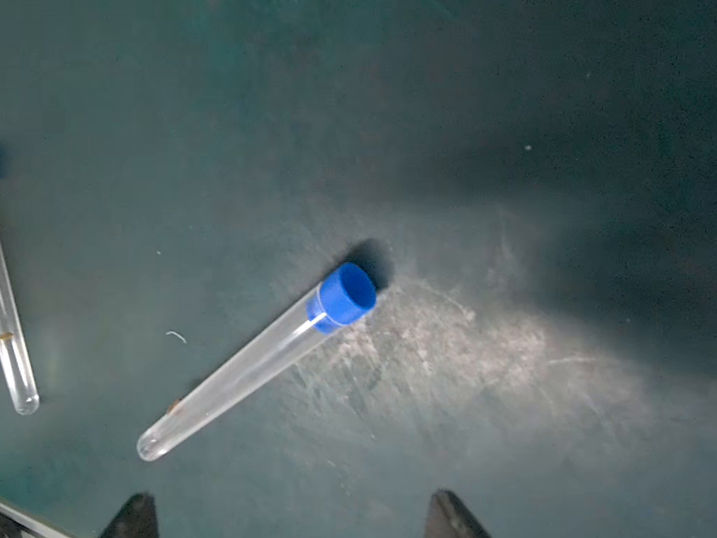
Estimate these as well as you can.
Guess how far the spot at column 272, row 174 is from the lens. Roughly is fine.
0.16 meters or so.
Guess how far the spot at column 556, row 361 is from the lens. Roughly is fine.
0.14 meters or so.
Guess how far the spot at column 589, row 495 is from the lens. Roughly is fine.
0.15 meters or so.
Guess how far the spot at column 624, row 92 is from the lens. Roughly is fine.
0.11 meters or so.
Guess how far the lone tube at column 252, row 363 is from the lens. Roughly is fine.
0.19 meters or so.
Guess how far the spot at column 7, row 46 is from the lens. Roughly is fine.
0.20 meters or so.
